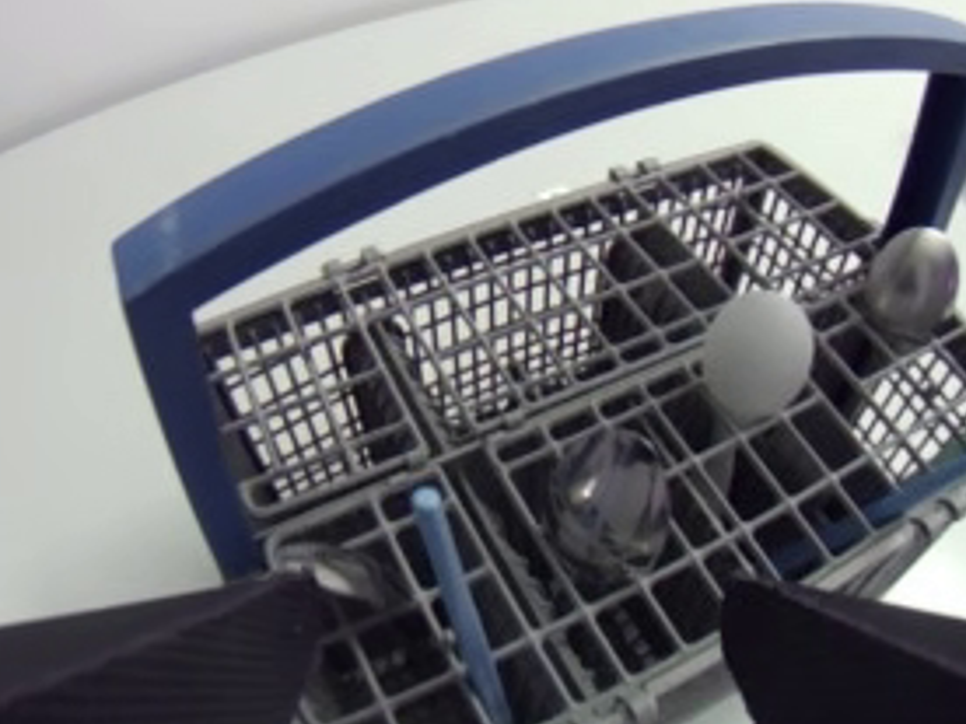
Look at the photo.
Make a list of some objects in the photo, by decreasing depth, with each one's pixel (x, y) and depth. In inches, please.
- metal spoon: [911, 288], 8.2 in
- metal spoon: [607, 498], 7.0 in
- metal spoon: [341, 571], 6.6 in

